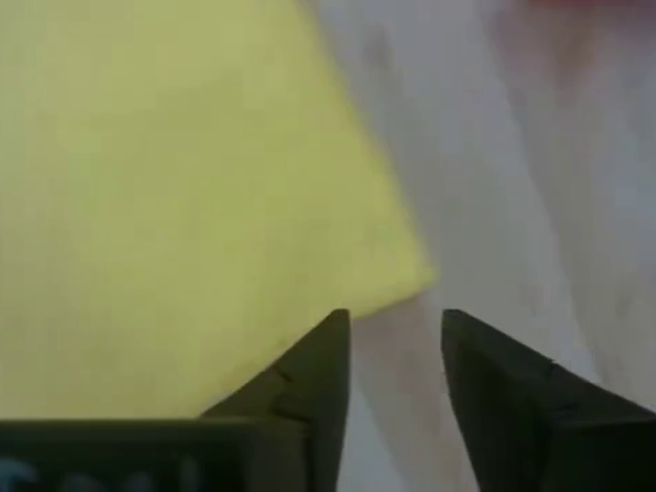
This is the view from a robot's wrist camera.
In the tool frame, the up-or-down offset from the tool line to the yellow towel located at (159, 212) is 0.017 m up.
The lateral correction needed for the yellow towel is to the left.
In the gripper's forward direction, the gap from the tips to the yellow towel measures 0.040 m.
